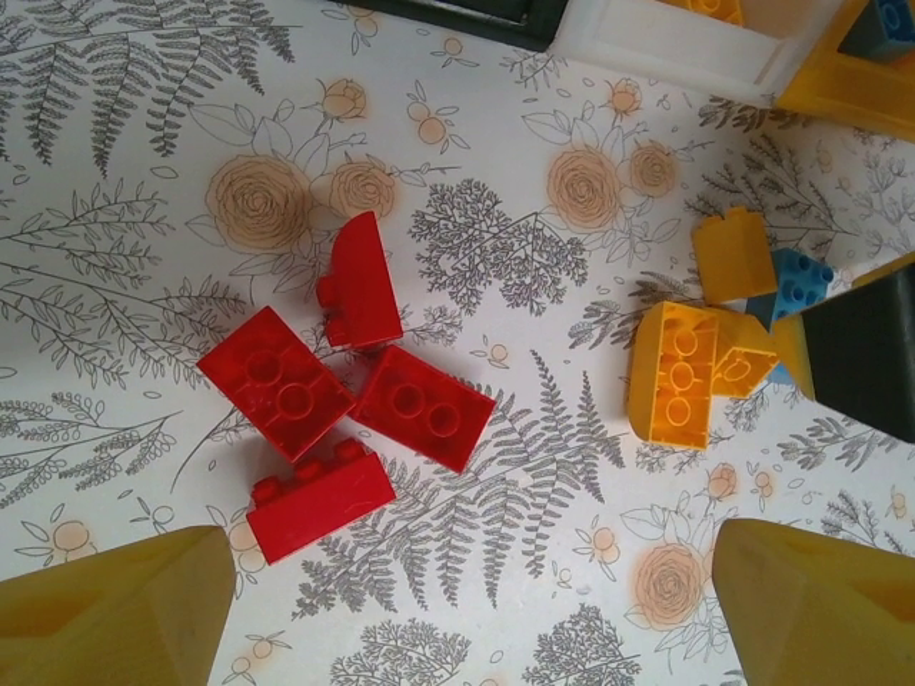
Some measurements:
If you cut out the orange lego at [678, 335] and the blue lego at [881, 36] and pasted them in a row reversing their left-to-right order, which would be leftmost, the orange lego at [678, 335] or the blue lego at [881, 36]?
a: the orange lego b: the blue lego
b

Sorting the orange lego at [678, 335] and the blue lego at [881, 36] by pixel row counted from the top, smallest first, which ends up first in the list: the orange lego at [678, 335] or the blue lego at [881, 36]?
a: the blue lego b: the orange lego
a

Should a person facing the camera turn left to look at the orange lego at [678, 335]?
a: yes b: no
a

